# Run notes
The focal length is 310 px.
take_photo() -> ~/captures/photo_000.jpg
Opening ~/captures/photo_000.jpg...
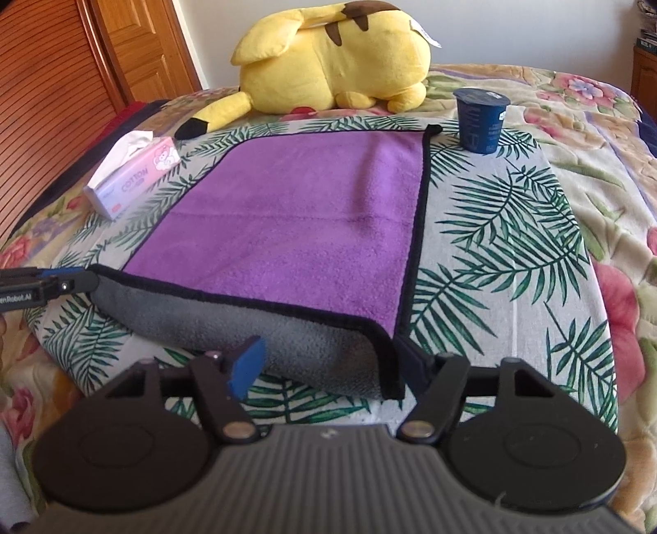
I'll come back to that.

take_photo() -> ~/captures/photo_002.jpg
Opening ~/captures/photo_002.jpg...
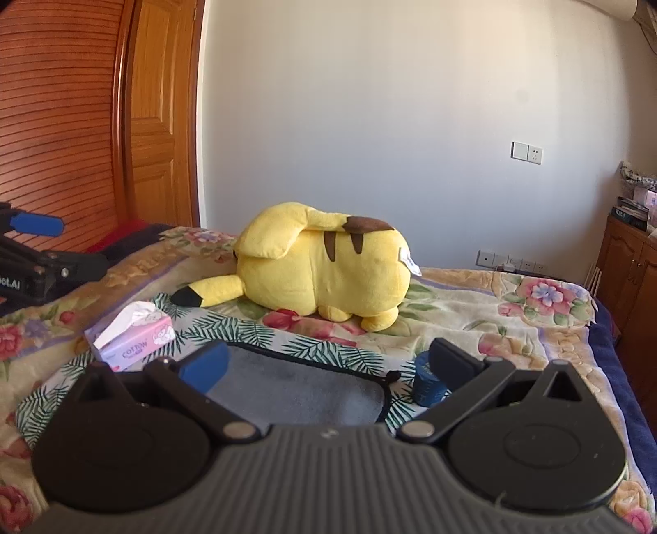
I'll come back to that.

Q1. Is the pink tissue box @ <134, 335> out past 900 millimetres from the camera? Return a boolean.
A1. False

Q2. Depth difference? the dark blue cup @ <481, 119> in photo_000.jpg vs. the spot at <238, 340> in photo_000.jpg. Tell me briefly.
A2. Roughly 98 millimetres farther from the camera.

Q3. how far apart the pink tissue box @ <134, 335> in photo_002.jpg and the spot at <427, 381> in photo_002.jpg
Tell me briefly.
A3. Close to 460 millimetres.

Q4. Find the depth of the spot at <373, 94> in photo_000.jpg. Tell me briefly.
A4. Estimated at 478 millimetres.

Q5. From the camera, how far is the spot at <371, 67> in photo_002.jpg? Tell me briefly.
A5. Close to 1280 millimetres.

